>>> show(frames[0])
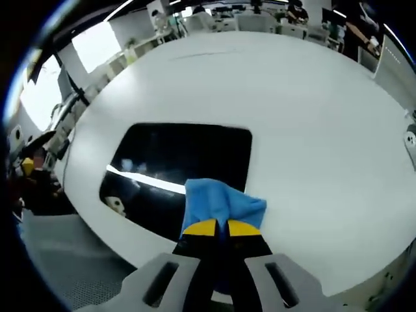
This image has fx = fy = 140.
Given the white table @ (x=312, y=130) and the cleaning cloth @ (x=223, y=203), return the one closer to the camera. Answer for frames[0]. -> cleaning cloth
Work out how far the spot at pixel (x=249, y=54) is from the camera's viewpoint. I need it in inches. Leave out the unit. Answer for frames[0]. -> 13.1
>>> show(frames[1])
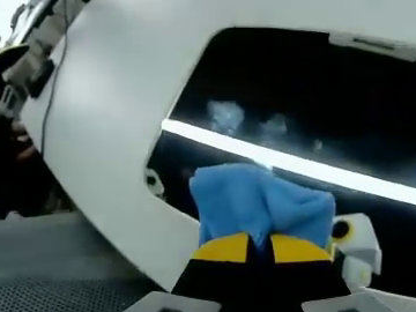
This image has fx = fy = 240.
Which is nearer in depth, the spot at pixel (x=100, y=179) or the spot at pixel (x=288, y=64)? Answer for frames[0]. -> spot at pixel (x=100, y=179)
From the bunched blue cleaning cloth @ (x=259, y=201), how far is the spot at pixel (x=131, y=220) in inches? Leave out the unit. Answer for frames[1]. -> 4.7
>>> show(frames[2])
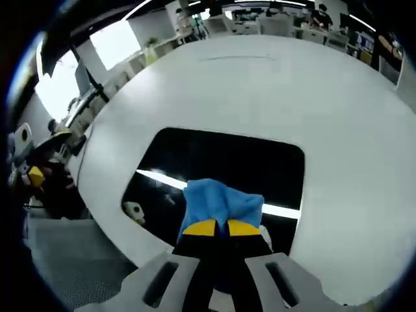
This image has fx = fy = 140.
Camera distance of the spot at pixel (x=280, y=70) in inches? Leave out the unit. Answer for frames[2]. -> 10.7
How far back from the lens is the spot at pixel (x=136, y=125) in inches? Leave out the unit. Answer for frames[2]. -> 10.7
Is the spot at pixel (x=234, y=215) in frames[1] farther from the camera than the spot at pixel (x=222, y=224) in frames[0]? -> Yes
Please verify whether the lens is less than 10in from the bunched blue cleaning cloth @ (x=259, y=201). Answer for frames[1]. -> Yes
